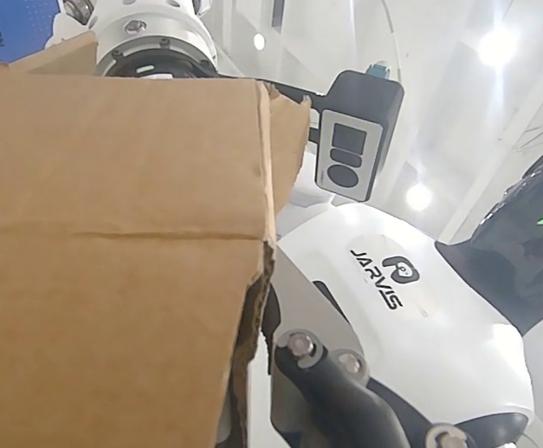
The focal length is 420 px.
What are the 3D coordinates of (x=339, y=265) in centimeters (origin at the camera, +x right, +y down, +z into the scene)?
(6.3, 3.9, 39.4)

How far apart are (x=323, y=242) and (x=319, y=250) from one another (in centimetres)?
1.1

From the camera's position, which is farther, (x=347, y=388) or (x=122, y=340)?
(x=347, y=388)

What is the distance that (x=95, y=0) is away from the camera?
23.6cm

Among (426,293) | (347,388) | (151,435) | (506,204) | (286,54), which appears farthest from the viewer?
(286,54)

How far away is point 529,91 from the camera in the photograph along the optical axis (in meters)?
4.053

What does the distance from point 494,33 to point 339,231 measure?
456.5 cm

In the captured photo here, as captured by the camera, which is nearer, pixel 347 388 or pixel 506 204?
pixel 347 388

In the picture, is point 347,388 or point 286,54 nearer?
point 347,388

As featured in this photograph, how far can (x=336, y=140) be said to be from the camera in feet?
0.709

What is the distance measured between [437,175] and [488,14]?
5.732 feet

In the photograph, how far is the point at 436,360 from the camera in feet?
1.135

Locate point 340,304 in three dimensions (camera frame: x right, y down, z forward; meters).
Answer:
(0.063, 0.073, 0.379)

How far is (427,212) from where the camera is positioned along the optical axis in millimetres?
5032

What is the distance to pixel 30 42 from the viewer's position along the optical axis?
2.719 metres

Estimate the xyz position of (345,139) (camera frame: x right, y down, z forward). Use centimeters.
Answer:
(3.7, -4.3, 21.3)

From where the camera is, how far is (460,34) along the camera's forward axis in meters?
4.202

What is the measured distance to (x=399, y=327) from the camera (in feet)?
1.153

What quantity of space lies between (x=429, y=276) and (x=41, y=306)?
1.245 ft

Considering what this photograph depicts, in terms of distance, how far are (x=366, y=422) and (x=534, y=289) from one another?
1.557 feet

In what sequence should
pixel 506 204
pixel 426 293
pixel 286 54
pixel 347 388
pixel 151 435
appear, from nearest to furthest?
pixel 151 435 → pixel 347 388 → pixel 426 293 → pixel 506 204 → pixel 286 54

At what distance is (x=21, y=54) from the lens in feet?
8.980

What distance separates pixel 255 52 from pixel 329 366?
6.456 m
